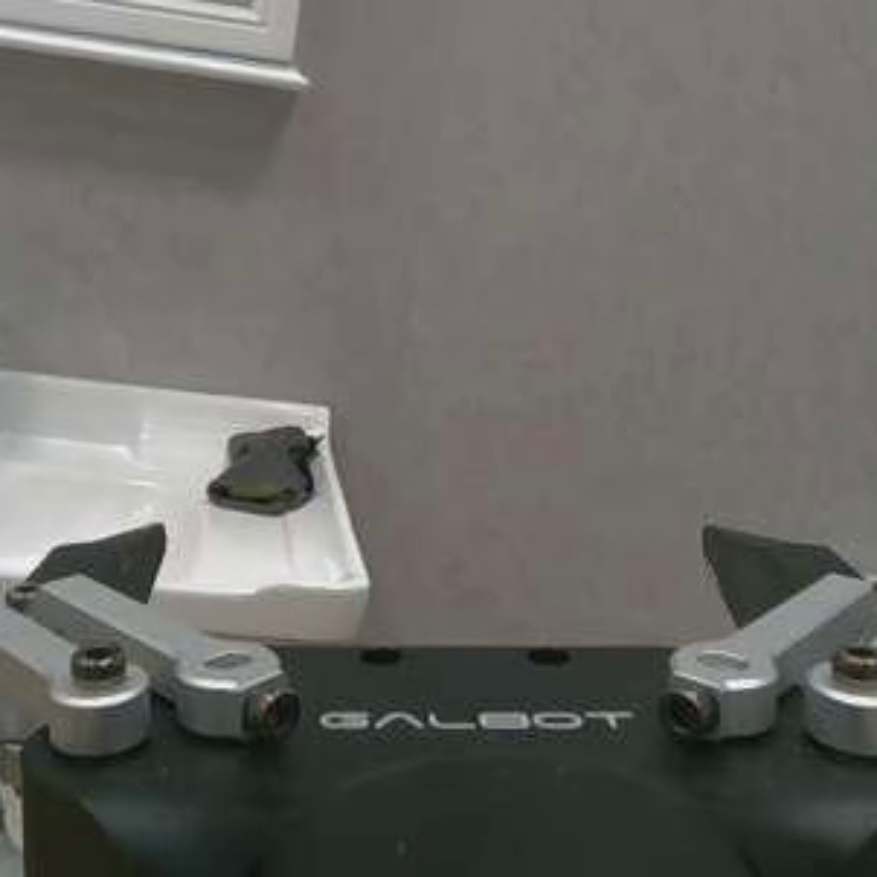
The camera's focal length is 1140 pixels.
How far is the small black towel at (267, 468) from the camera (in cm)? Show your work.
Real size ≈ 8.5 cm
Edge pixels: (223, 465), (310, 472)
Apparent size = √((310 − 223)² + (472 − 465)²) = 87 px
Distance from the camera = focal length × real size ÷ apparent size = 1140 × 8.5 ÷ 87 = 111.4 cm
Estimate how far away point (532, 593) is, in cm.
131.5
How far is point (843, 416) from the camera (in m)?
1.32
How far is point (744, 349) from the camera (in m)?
1.29
